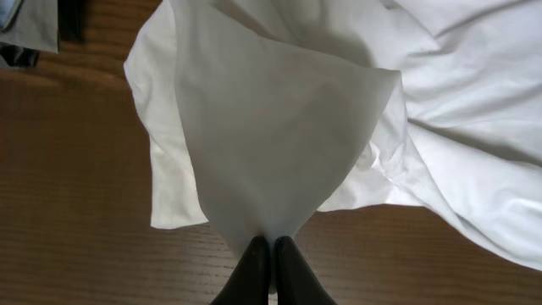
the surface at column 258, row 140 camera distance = 20.3 centimeters.
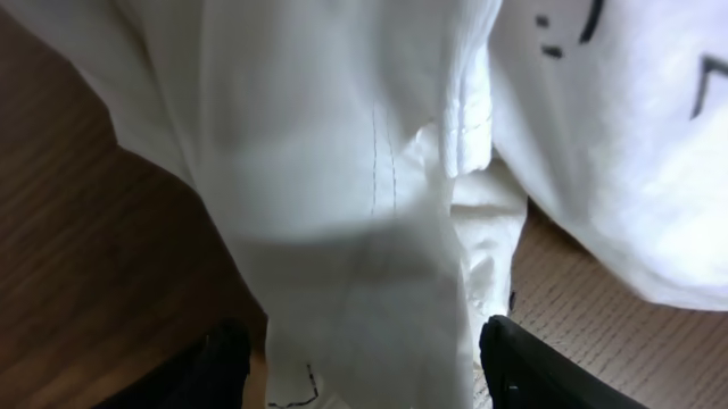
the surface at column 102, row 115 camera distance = 14.5 centimeters.
